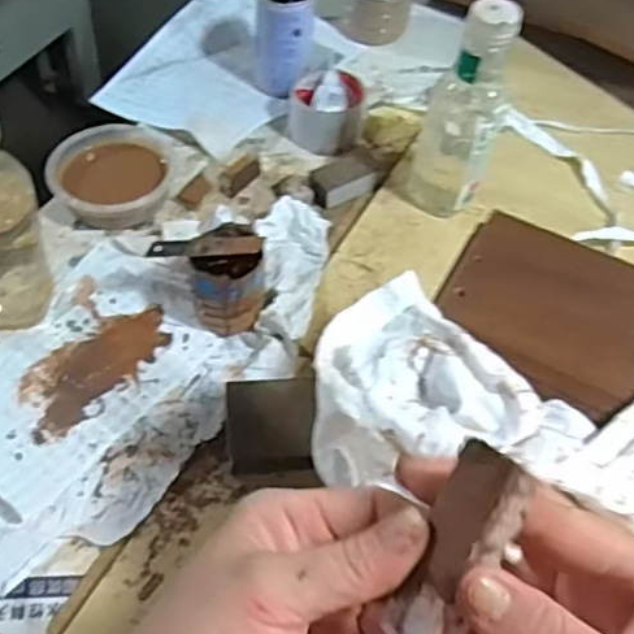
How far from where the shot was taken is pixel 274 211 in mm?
712

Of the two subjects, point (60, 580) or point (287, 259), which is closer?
point (60, 580)

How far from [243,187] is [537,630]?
2.041 ft

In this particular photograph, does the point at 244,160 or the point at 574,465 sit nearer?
the point at 574,465

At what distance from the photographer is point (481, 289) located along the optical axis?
45.8 cm

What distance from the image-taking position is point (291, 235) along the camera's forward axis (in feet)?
2.38

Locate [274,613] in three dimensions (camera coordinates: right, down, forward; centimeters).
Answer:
(-1.3, 9.3, 23.0)

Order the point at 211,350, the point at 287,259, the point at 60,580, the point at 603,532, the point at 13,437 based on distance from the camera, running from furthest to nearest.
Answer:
the point at 287,259 → the point at 211,350 → the point at 13,437 → the point at 60,580 → the point at 603,532

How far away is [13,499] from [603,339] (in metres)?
0.43

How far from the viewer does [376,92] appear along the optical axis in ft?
2.89

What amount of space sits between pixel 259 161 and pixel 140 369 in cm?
29.6

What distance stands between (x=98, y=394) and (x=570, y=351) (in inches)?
14.73

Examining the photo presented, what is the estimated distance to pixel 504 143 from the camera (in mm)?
834

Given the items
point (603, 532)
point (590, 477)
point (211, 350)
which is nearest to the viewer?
point (603, 532)

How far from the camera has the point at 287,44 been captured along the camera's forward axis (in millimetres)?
825

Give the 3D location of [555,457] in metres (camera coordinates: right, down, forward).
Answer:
(0.104, 0.062, 0.334)

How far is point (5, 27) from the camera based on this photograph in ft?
5.34

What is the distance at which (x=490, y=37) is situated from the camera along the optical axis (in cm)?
61.2

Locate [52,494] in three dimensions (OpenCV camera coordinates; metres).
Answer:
(-0.203, 0.136, 0.549)

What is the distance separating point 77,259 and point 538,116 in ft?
1.78

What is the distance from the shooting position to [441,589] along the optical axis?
0.749ft

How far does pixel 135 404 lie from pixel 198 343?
0.265 feet

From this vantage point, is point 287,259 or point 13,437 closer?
point 13,437
